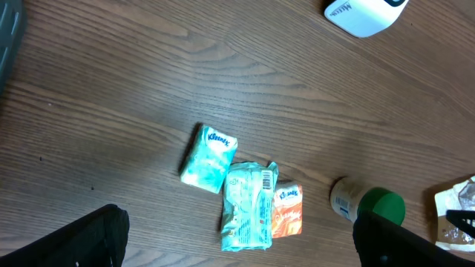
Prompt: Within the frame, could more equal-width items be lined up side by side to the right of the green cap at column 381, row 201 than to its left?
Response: no

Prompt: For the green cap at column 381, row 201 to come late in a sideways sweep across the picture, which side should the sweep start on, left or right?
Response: left

